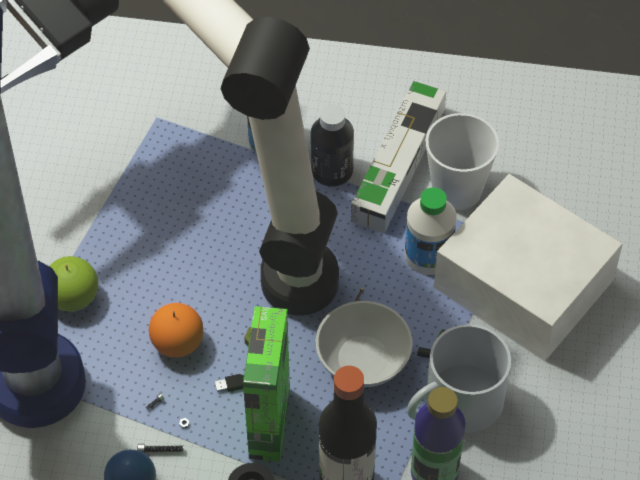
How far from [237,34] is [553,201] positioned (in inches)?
18.80

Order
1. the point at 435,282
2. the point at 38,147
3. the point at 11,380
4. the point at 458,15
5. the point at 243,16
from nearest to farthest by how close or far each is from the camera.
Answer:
1. the point at 243,16
2. the point at 11,380
3. the point at 435,282
4. the point at 38,147
5. the point at 458,15

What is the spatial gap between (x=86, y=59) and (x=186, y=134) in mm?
183

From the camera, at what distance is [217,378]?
6.558 ft

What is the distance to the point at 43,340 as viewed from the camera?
71.89 inches

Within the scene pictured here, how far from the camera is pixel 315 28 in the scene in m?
3.128

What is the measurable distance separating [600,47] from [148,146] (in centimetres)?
118.1

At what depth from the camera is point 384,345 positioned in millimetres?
2018

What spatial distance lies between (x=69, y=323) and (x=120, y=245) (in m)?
0.121

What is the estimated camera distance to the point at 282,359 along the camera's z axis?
72.66 inches

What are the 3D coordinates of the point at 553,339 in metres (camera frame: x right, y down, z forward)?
(0.265, 0.113, 1.985)

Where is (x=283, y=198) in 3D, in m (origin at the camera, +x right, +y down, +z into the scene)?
(-0.039, -0.045, 1.887)

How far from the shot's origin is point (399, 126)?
7.066 ft

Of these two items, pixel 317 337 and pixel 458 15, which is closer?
pixel 317 337

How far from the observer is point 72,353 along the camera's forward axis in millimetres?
1977

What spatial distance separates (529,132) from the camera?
7.212ft

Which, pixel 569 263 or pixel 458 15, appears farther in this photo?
pixel 458 15

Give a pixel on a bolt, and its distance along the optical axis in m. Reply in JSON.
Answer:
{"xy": [159, 448], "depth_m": 1.941}

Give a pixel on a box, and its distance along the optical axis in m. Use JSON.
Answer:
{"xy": [397, 157], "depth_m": 2.127}
